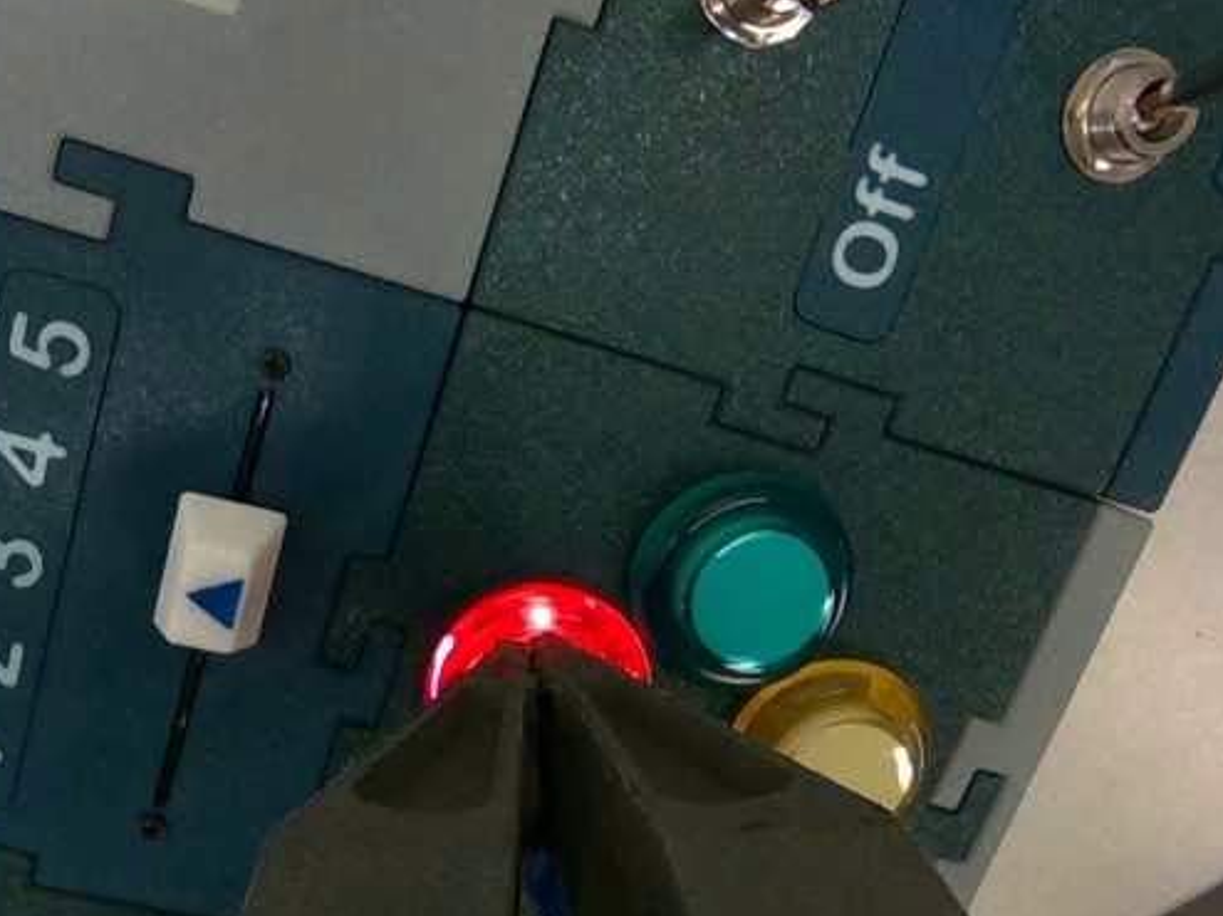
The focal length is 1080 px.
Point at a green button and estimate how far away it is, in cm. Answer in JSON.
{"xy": [766, 587], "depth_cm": 14.9}
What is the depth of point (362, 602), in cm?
15.2
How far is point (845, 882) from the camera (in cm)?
6.2
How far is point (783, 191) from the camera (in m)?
0.14
